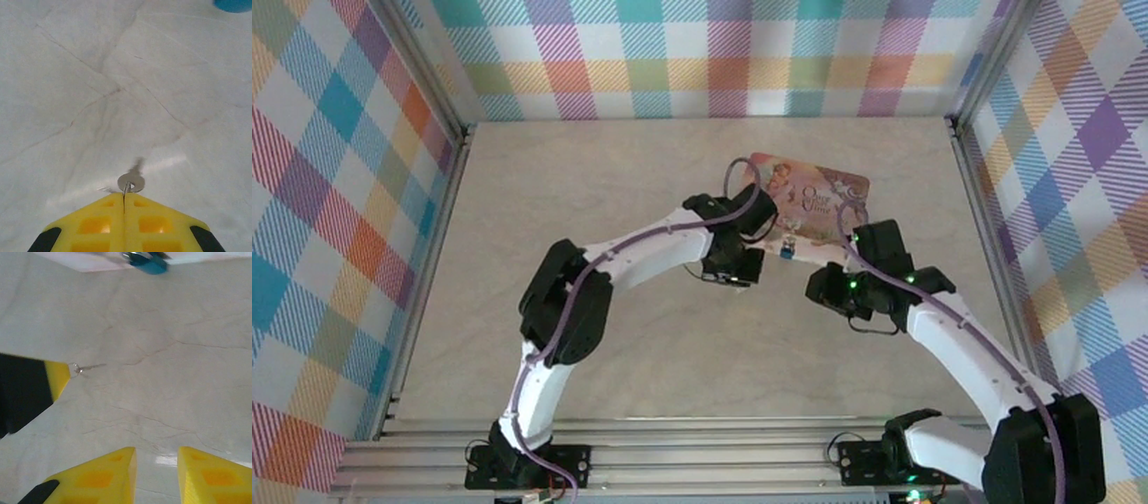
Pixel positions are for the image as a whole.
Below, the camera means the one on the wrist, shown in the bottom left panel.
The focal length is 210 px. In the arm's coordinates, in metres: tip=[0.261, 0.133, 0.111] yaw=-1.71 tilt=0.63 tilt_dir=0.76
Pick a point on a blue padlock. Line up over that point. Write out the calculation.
Blue padlock: at (146, 264)
Spot straight below the gripper: (214, 410)
Gap right in the picture ≈ -0.042 m
Gap up in the picture ≈ 0.117 m
Picture right, in the arm's axes = (cos(yaw), sin(yaw)) = (cos(-1.71), sin(-1.71)) = (-0.139, -0.990)
Picture up, in the arm's axes = (-sin(yaw), cos(yaw)) = (0.990, -0.139)
Move = gap right × picture right + gap up × picture up = -0.042 × (-0.139, -0.990) + 0.117 × (0.990, -0.139) = (0.122, 0.025) m
New position = tip + move = (0.261, 0.133) + (0.122, 0.025) = (0.383, 0.158) m
Length of the move = √(0.122² + 0.025²) = 0.125 m
Lined up already (within 0.02 m)? 0.125 ≥ 0.02, so no
